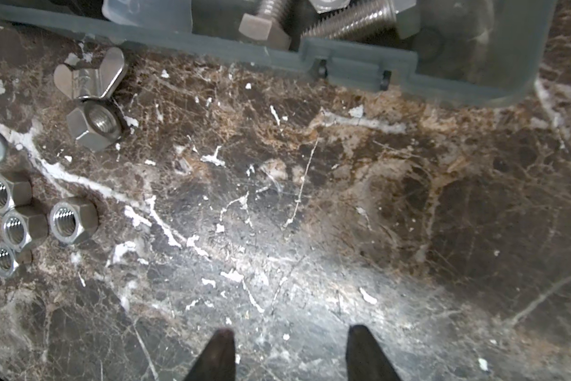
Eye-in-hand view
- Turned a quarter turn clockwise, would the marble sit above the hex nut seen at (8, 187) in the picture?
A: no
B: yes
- A
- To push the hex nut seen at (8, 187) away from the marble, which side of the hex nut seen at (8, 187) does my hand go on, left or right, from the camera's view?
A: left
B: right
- B
